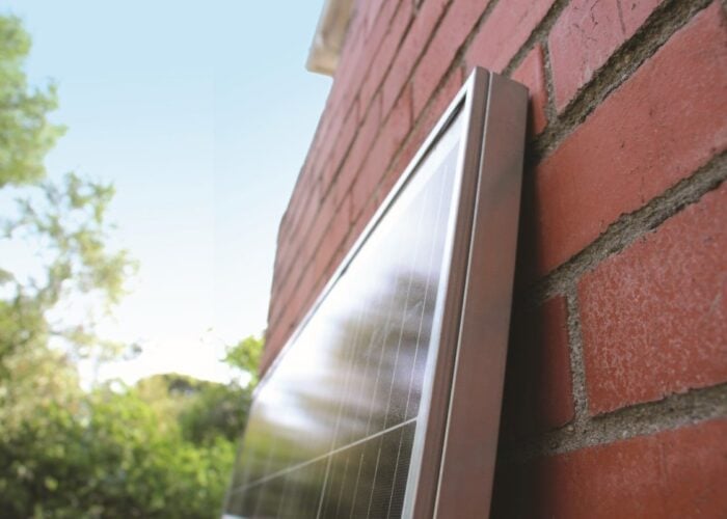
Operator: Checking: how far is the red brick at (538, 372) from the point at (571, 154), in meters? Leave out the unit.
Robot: 0.108
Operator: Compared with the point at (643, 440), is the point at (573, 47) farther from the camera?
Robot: Yes
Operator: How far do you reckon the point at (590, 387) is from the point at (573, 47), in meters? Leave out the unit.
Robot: 0.167
